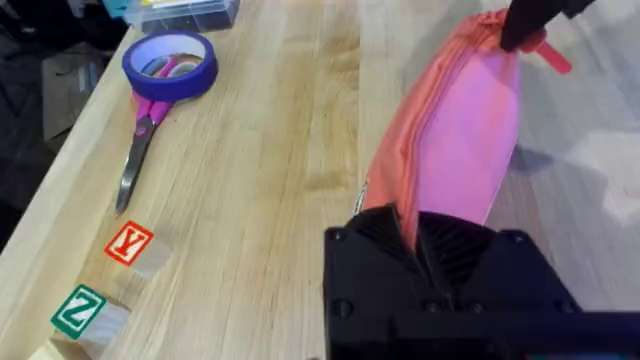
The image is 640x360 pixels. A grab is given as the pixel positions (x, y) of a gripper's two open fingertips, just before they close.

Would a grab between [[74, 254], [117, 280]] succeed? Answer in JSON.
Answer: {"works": false, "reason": "slips"}

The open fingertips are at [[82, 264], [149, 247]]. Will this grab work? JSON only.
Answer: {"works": false, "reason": "finger_hits_object"}

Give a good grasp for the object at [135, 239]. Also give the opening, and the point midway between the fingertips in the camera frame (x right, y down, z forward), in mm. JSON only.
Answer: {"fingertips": [[121, 277], [165, 230]], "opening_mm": 48, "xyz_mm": [-141, 57, 297]}

